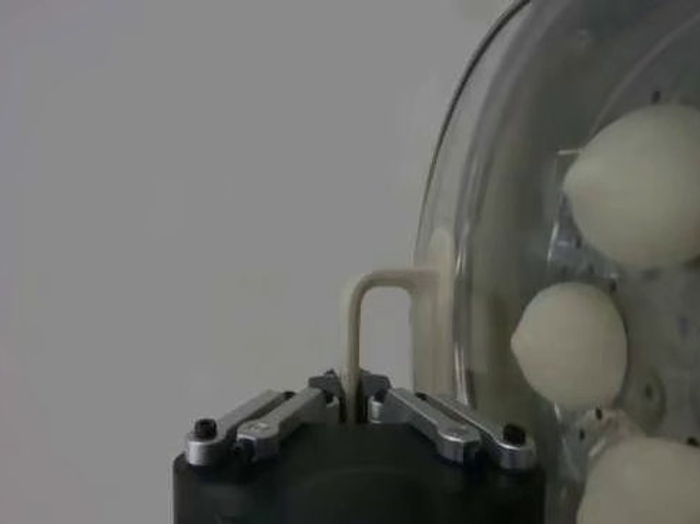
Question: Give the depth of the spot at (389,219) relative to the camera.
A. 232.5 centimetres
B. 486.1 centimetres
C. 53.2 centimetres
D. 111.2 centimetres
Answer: C

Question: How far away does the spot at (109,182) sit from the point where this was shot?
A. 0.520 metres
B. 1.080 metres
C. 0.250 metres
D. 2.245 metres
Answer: A

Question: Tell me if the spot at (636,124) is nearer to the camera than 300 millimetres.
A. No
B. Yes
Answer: B

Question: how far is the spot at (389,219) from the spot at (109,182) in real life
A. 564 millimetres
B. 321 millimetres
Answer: B

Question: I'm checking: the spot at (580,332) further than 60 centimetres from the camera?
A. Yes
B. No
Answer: B

